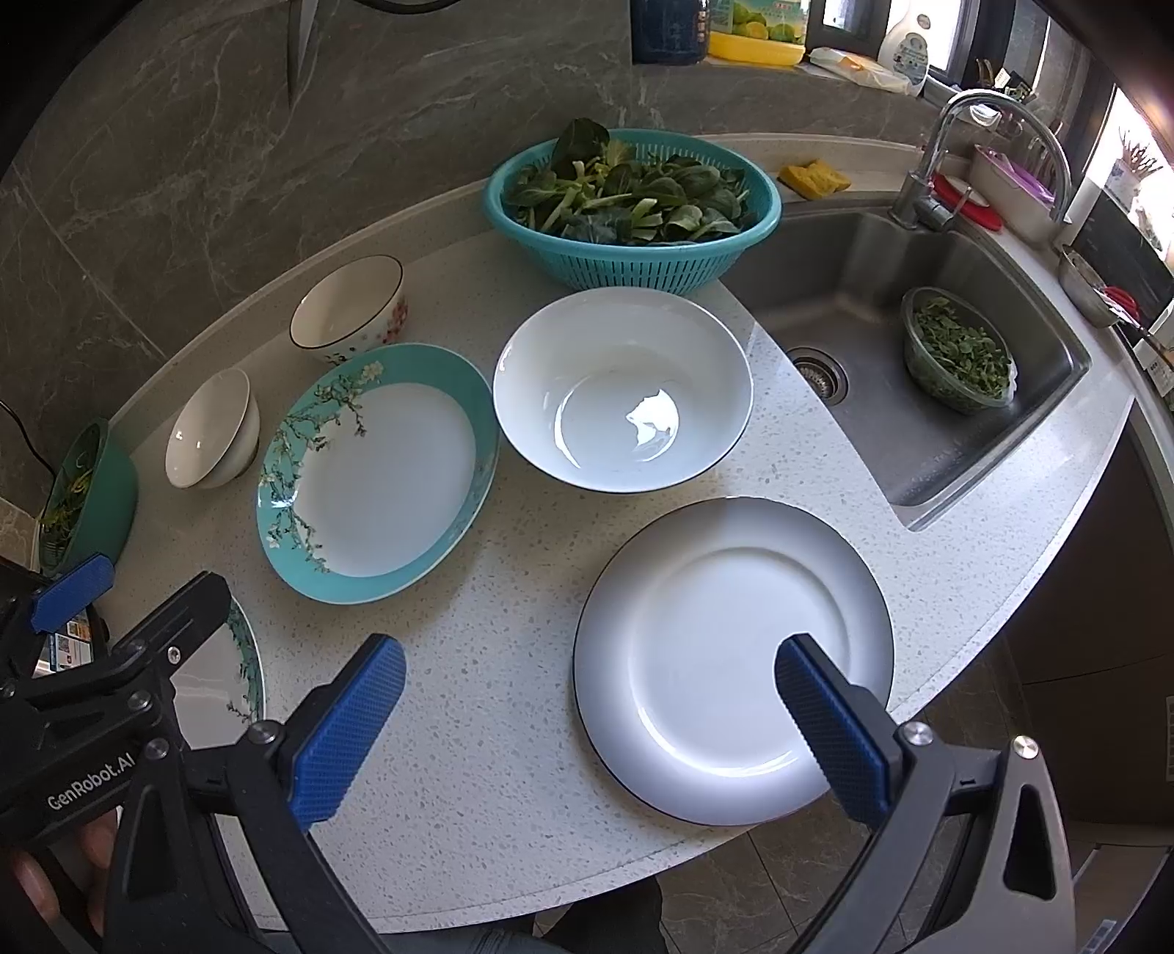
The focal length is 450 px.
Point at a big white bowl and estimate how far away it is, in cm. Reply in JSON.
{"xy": [625, 389], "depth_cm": 33.0}
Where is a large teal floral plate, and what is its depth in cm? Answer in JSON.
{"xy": [382, 476], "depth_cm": 31.5}
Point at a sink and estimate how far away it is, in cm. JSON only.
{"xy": [874, 422], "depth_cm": 54.8}
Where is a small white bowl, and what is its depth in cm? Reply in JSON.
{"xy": [212, 434], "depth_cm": 34.0}
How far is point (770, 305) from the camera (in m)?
0.590
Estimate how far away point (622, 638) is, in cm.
26.3
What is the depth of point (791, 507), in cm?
28.3
